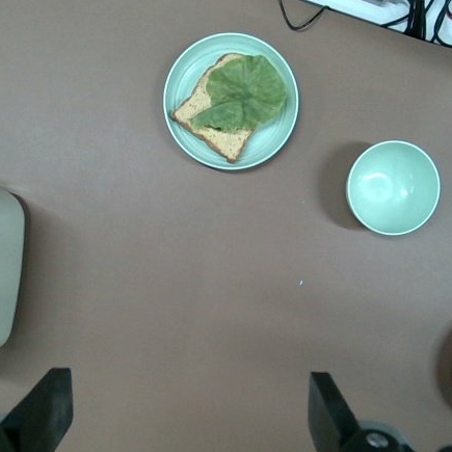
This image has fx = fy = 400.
Question: Does the light blue plate at (193, 62) fit in 50 centimeters of space side to side?
A) Yes
B) No
Answer: A) Yes

Question: In the real world, how wide is the green bowl at (394, 177)?
A) 13.7 centimeters
B) 7.9 centimeters
Answer: A) 13.7 centimeters

Question: If you measured straight from the light blue plate at (193, 62) to the green bowl at (394, 177) with a ruler, what would you get?
A) 68.5 centimeters
B) 34.9 centimeters
Answer: B) 34.9 centimeters

